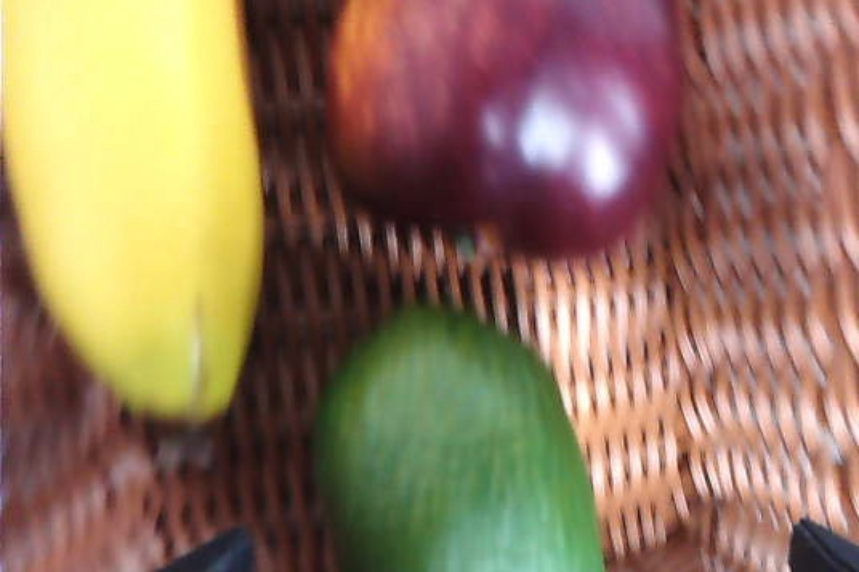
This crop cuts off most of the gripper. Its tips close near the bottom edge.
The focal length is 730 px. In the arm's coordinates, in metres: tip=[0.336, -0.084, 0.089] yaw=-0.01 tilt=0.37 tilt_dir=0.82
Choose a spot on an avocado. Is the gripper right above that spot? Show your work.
Avocado: pixel (457, 515)
Where the gripper would land: (526, 538)
Gap right in the picture ≈ -0.012 m
Gap up in the picture ≈ 0.005 m
Picture right, in the arm's axes = (cos(yaw), sin(yaw)) = (cos(-0.01), sin(-0.01)) = (1.000, -0.010)
Picture up, in the arm's axes = (-sin(yaw), cos(yaw)) = (0.010, 1.000)
Move = gap right × picture right + gap up × picture up = -0.012 × (1.000, -0.010) + 0.005 × (0.010, 1.000) = (-0.012, 0.005) m
Target = tip + move = (0.336, -0.084) + (-0.012, 0.005) = (0.324, -0.079) m
Distance to move = √((-0.012)² + 0.005²) = 0.013 m
Lined up (within 0.02 m)? 0.013 < 0.02, so yes
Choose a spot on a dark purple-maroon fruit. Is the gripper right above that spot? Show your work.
Dark purple-maroon fruit: pixel (523, 106)
Where the gripper would land: (526, 538)
Gap right in the picture ≈ -0.002 m
Gap up in the picture ≈ 0.071 m
Picture right, in the arm's axes = (cos(yaw), sin(yaw)) = (cos(-0.01), sin(-0.01)) = (1.000, -0.010)
Picture up, in the arm's axes = (-sin(yaw), cos(yaw)) = (0.010, 1.000)
Move = gap right × picture right + gap up × picture up = -0.002 × (1.000, -0.010) + 0.071 × (0.010, 1.000) = (-0.001, 0.071) m
Target = tip + move = (0.336, -0.084) + (-0.001, 0.071) = (0.335, -0.013) m
Distance to move = √((-0.001)² + 0.071²) = 0.071 m
Lined up (within 0.02 m)? 0.071 ≥ 0.02, so no
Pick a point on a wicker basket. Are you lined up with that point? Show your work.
Wicker basket: pixel (770, 305)
Where the gripper would land: (526, 538)
Gap right in the picture ≈ 0.063 m
Gap up in the picture ≈ 0.040 m
Picture right, in the arm's axes = (cos(yaw), sin(yaw)) = (cos(-0.01), sin(-0.01)) = (1.000, -0.010)
Picture up, in the arm's axes = (-sin(yaw), cos(yaw)) = (0.010, 1.000)
Move = gap right × picture right + gap up × picture up = 0.063 × (1.000, -0.010) + 0.040 × (0.010, 1.000) = (0.063, 0.039) m
Target = tip + move = (0.336, -0.084) + (0.063, 0.039) = (0.399, -0.045) m
Distance to move = √(0.063² + 0.039²) = 0.074 m
Lined up (within 0.02 m)? 0.074 ≥ 0.02, so no
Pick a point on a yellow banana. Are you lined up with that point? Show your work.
Yellow banana: pixel (135, 191)
Where the gripper would land: (526, 538)
Gap right in the picture ≈ -0.061 m
Gap up in the picture ≈ 0.059 m
Picture right, in the arm's axes = (cos(yaw), sin(yaw)) = (cos(-0.01), sin(-0.01)) = (1.000, -0.010)
Picture up, in the arm's axes = (-sin(yaw), cos(yaw)) = (0.010, 1.000)
Move = gap right × picture right + gap up × picture up = -0.061 × (1.000, -0.010) + 0.059 × (0.010, 1.000) = (-0.060, 0.060) m
Target = tip + move = (0.336, -0.084) + (-0.060, 0.060) = (0.276, -0.024) m
Distance to move = √((-0.060)² + 0.060²) = 0.085 m
Lined up (within 0.02 m)? 0.085 ≥ 0.02, so no
